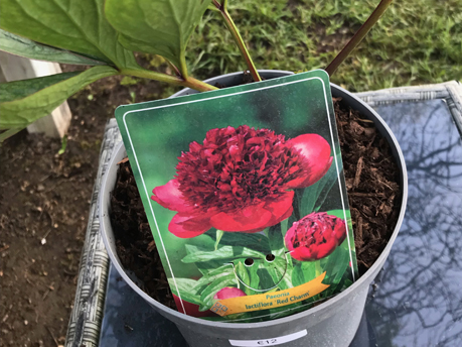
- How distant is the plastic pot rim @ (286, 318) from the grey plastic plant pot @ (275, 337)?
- My estimate is 2.7 cm.
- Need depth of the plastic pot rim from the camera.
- Roughly 45.0 cm.
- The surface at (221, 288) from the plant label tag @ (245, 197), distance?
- Somewhere around 6.4 cm.
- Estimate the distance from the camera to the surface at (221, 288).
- Around 47.8 cm.
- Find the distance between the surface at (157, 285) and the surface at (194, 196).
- They're about 8.8 cm apart.
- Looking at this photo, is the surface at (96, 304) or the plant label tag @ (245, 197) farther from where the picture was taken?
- Looks like the surface at (96, 304).
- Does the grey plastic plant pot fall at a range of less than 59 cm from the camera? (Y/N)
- Y
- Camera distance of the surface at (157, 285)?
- I'd say 50.8 cm.
